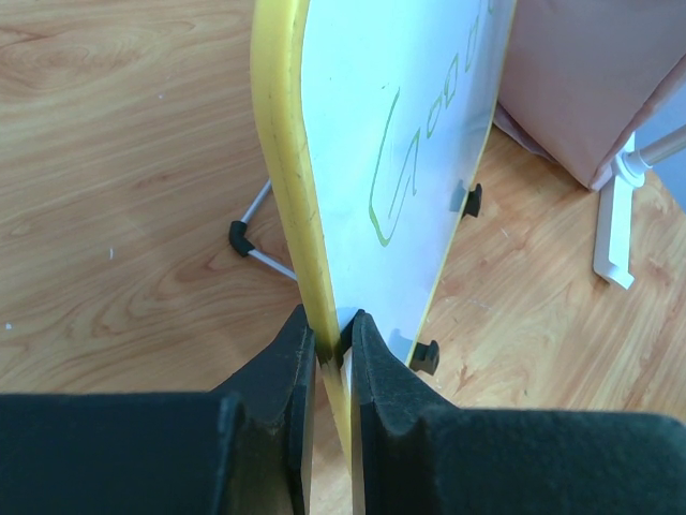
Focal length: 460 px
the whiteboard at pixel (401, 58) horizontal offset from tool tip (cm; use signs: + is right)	+1.7
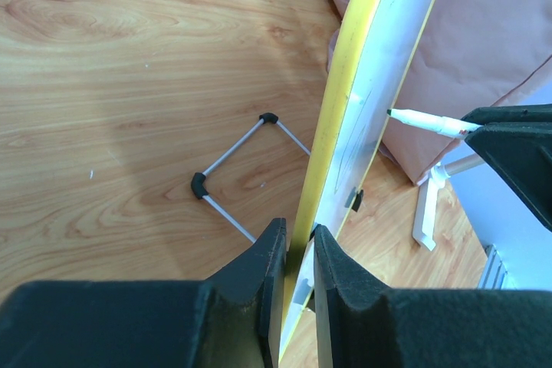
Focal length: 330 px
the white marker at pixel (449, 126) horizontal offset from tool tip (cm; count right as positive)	+8.0
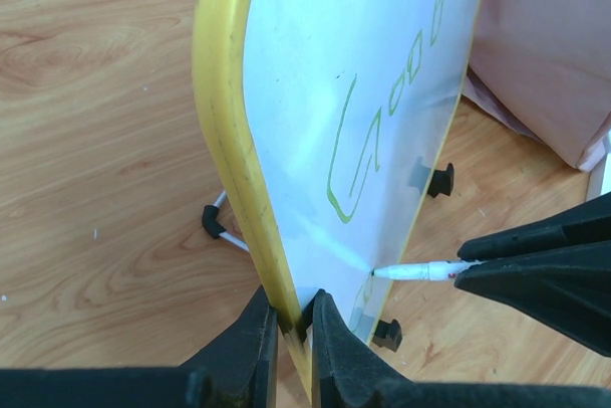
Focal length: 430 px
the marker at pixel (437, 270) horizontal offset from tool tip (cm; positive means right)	+7.0
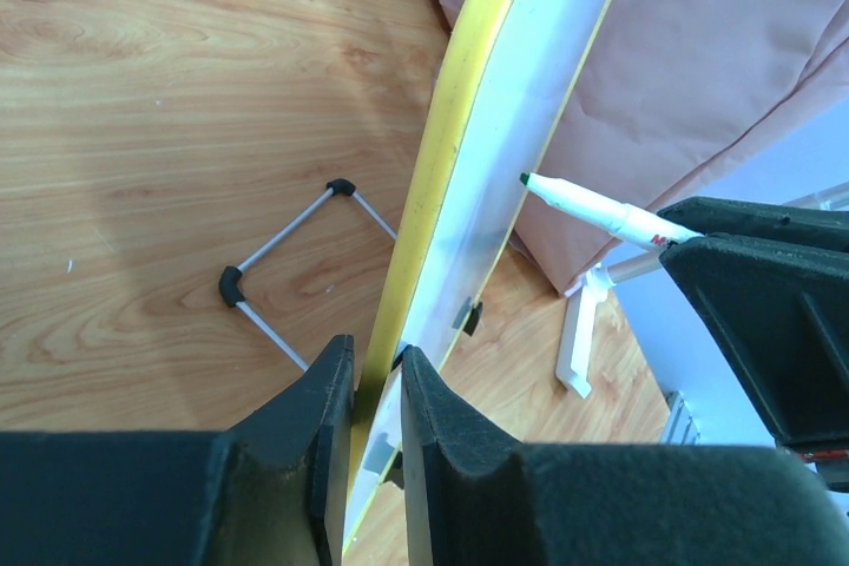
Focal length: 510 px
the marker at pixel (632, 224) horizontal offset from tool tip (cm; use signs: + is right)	+7.1
